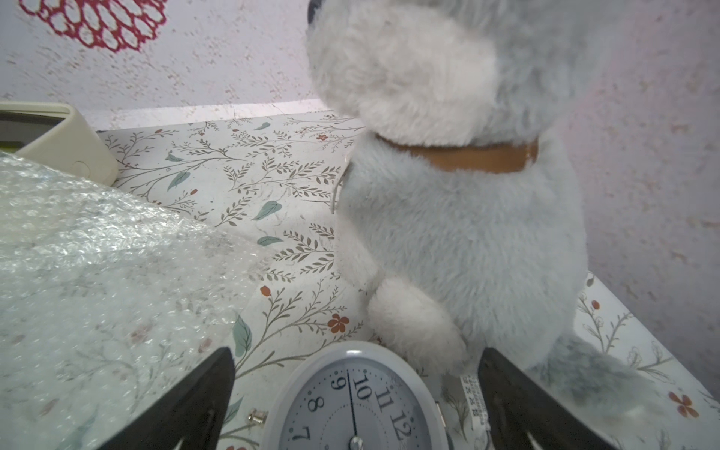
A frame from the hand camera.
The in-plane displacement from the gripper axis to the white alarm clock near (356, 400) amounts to 0.1 cm left and 4.3 cm down.
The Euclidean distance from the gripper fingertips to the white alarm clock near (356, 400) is 4.4 cm.
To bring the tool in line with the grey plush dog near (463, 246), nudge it right.
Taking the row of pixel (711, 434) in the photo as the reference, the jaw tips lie above it.
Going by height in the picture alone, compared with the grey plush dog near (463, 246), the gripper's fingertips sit lower.
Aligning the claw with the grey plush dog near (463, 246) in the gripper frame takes 4.6 cm right and 3.0 cm up.
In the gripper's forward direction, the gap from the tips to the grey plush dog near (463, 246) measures 3.1 cm.
